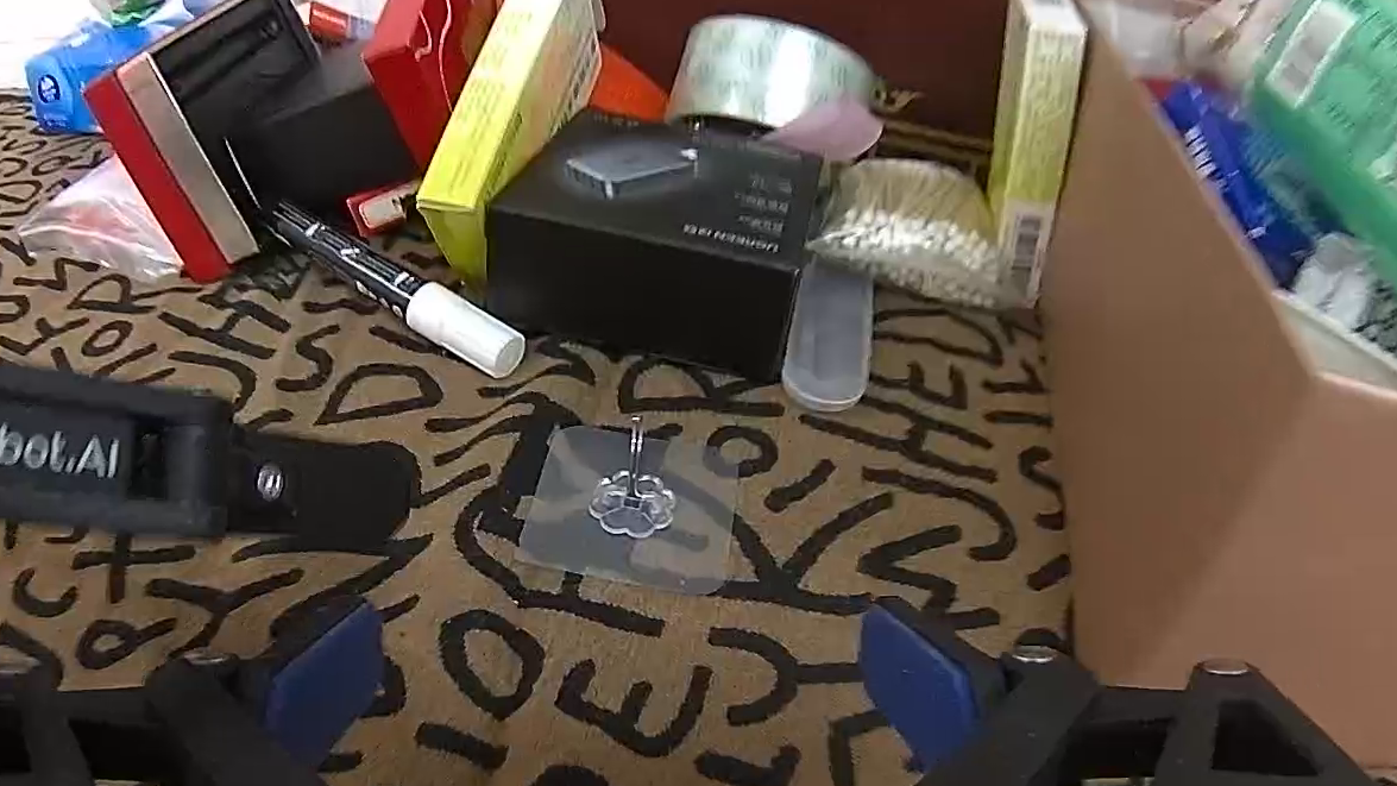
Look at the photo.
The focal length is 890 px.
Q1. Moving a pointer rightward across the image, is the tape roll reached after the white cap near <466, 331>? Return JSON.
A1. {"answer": "yes"}

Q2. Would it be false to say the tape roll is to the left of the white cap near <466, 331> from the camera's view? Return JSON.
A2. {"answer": "yes"}

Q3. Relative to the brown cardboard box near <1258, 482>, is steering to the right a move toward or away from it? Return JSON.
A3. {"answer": "toward"}

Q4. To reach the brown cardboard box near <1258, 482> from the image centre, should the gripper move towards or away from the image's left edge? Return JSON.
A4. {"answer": "away from"}

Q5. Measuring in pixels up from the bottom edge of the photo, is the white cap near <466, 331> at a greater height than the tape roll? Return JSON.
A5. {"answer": "no"}

